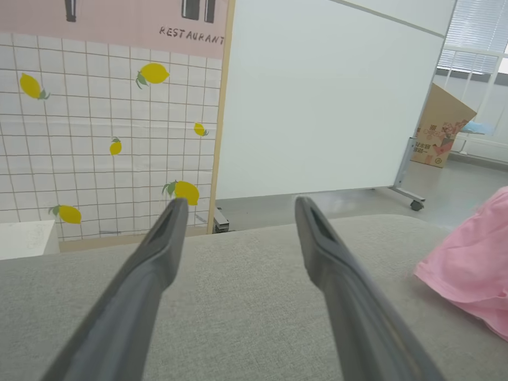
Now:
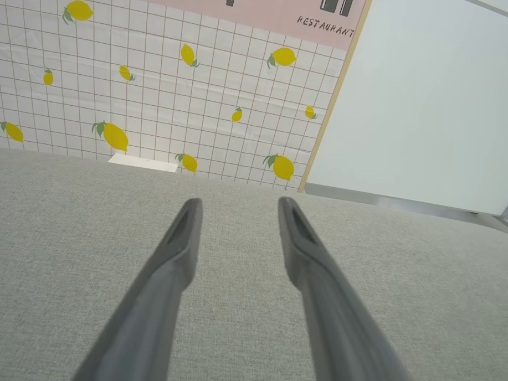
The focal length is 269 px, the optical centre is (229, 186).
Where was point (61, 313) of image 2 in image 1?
out of view
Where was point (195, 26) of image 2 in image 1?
[32, 51]
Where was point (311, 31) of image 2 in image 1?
[178, 42]
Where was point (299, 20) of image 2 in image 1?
[162, 31]
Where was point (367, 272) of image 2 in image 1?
[286, 358]
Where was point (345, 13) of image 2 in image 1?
[210, 20]
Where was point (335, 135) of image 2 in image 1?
[234, 147]
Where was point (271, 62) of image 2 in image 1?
[140, 81]
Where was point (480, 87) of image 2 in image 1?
[350, 77]
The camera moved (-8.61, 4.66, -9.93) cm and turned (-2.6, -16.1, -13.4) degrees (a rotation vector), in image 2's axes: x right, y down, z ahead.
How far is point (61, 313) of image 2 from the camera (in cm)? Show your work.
In image 1: out of view, so can't triangulate
Depth ≈ 19.8 cm
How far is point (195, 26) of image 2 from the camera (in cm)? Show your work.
In image 1: (32, 51)
Lens distortion: too large to triangulate
Depth ≈ 75.3 cm
